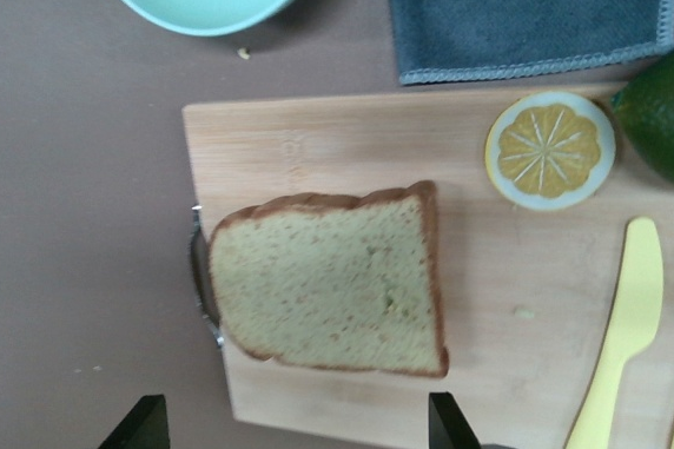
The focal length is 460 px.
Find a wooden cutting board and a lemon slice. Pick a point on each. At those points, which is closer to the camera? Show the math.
Wooden cutting board: pixel (529, 277), depth ≈ 25.0 cm
Lemon slice: pixel (550, 144), depth ≈ 22.1 cm
Depths: 22.1 < 25.0
Answer: lemon slice
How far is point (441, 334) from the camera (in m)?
0.260
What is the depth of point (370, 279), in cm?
26.0
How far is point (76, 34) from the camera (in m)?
0.291
